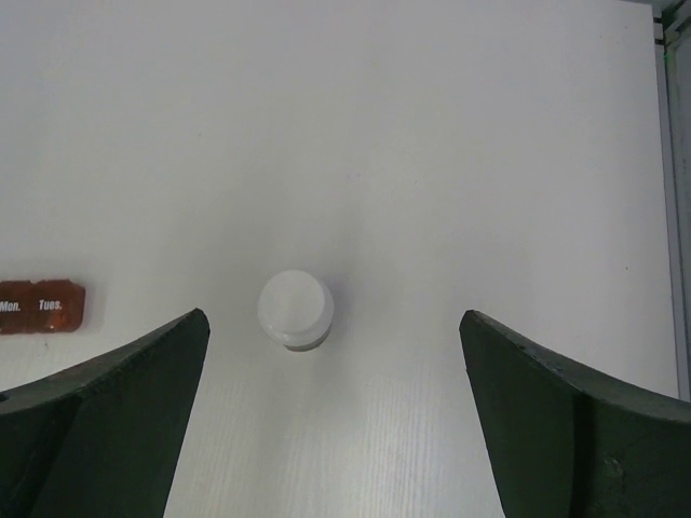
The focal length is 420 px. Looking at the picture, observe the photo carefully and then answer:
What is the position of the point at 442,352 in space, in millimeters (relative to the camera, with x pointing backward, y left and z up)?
(-339, -78, -72)

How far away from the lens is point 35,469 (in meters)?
0.064

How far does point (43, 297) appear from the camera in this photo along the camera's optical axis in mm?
311

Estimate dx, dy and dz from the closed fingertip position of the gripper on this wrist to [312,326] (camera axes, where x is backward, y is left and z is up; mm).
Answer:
(-106, 16, -18)

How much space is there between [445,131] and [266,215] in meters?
0.183

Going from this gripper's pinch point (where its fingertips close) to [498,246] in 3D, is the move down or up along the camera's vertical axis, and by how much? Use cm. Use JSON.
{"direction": "up", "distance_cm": 3.4}

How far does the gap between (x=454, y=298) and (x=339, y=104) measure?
0.677ft

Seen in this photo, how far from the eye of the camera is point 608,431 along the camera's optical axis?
0.069m

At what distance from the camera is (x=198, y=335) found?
13.8cm

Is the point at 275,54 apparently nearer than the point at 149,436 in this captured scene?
No

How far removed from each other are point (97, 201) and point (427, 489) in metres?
0.352

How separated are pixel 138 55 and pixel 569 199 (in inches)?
16.67

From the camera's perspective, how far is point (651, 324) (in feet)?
1.165

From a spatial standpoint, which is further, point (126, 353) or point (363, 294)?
point (363, 294)

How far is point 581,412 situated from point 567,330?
12.17 inches

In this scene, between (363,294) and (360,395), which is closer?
(360,395)

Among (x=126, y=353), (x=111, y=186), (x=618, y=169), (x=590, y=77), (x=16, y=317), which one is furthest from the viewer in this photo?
(x=590, y=77)

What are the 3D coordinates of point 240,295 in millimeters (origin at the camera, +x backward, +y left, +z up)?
(-342, 85, -26)

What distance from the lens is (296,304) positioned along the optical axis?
25.6cm

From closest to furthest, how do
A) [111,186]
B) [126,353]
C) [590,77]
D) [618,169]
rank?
[126,353] < [111,186] < [618,169] < [590,77]

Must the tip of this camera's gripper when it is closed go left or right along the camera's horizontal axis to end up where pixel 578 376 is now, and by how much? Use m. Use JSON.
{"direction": "right", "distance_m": 0.053}

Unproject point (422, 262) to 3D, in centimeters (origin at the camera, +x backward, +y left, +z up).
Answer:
(-35.8, -6.5, 0.0)

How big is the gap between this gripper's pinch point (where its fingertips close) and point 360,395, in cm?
19.7

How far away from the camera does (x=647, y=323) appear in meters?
0.355

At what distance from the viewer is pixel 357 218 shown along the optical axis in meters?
0.365

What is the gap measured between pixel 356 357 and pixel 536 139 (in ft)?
0.864

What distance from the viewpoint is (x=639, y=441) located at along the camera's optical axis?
6.2cm
